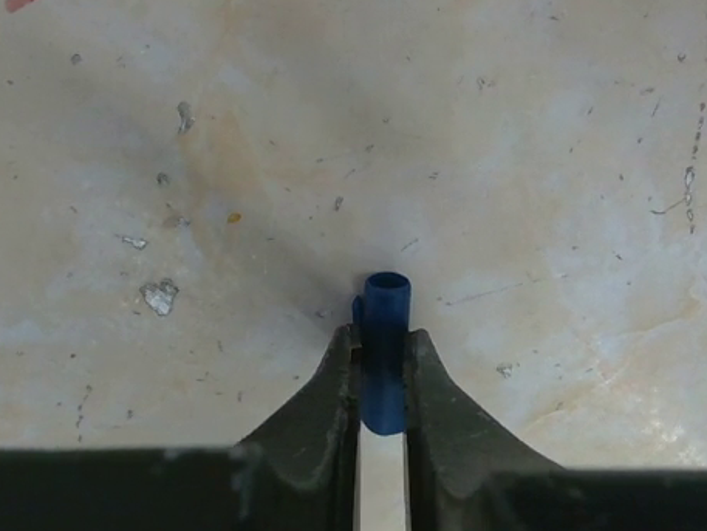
Point to the blue pen cap, then give the depth in cm. Answer "unknown" if you can't see it.
x=387, y=302, 14 centimetres

